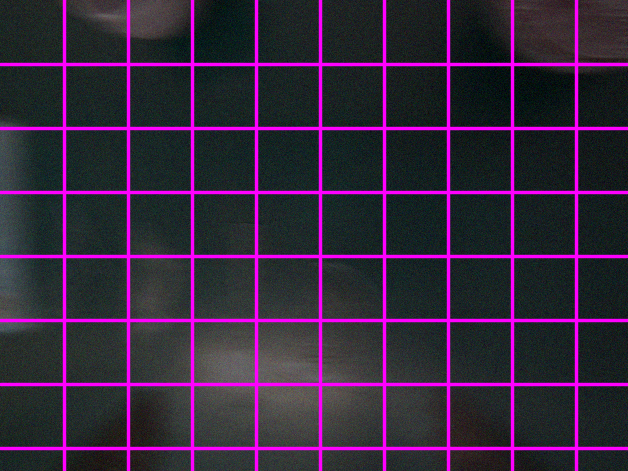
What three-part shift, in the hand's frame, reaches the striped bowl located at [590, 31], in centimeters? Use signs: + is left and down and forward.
[-14.9, -11.5, 11.1]
